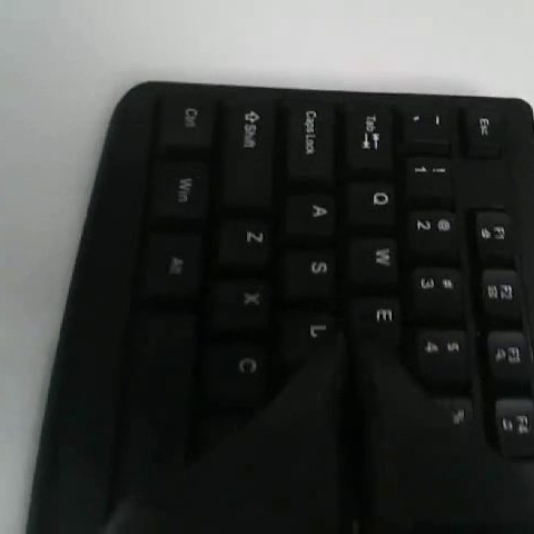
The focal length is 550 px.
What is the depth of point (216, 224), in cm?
16.2
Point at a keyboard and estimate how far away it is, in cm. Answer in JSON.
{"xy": [266, 223], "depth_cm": 16.2}
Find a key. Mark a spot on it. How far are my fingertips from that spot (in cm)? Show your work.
Where the fingertips would meet: pixel (350, 398), depth ≈ 12.0 cm
Key: pixel (248, 155), depth ≈ 16.8 cm
Forward = object depth - fingertip depth = 16.8 - 12.0 = 4.8 cm
Right of the fingertips ≈ -3.1 cm
Down from the fingertips ≈ -6.1 cm
Straight-line distance = sqrt(forward^2 + right^2 + down^2) = sqrt(4.8^2 + (-3.1)^2 + (-6.1)^2) = 8.4 cm
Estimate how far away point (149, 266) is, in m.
0.15
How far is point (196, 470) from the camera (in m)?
0.06
